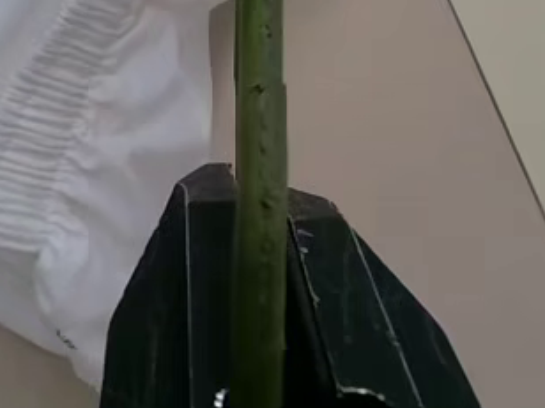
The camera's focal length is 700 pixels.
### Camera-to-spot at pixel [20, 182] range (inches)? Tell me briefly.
That's 6.7 inches.

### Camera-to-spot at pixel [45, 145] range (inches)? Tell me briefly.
That's 6.9 inches.

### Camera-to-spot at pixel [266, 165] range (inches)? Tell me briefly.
That's 2.6 inches.

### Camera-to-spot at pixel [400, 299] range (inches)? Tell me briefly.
That's 2.7 inches.

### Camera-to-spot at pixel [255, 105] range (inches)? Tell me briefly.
That's 2.6 inches.

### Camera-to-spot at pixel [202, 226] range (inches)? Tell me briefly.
That's 2.8 inches.

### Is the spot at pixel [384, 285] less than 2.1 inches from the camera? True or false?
False.

